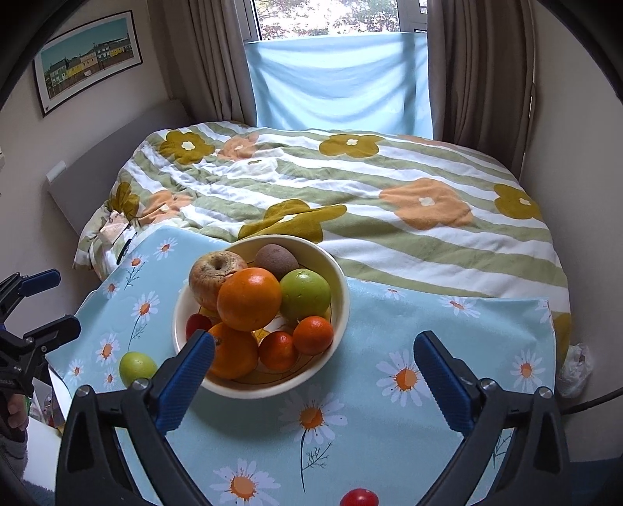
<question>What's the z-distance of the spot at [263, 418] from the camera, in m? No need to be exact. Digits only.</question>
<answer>0.19</answer>
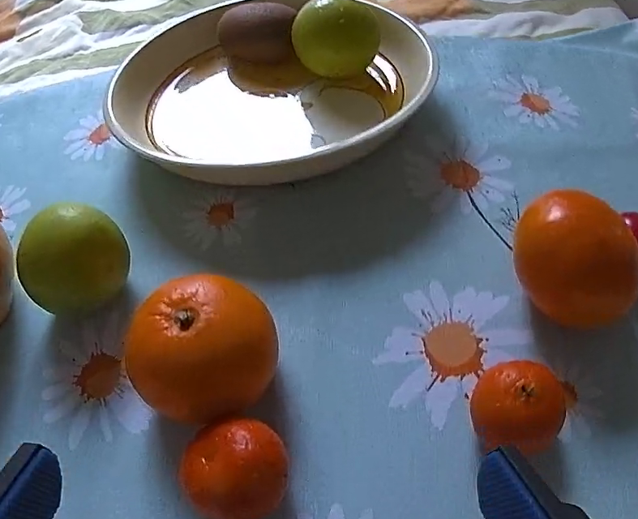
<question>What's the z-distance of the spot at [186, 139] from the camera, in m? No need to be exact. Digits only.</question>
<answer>0.28</answer>
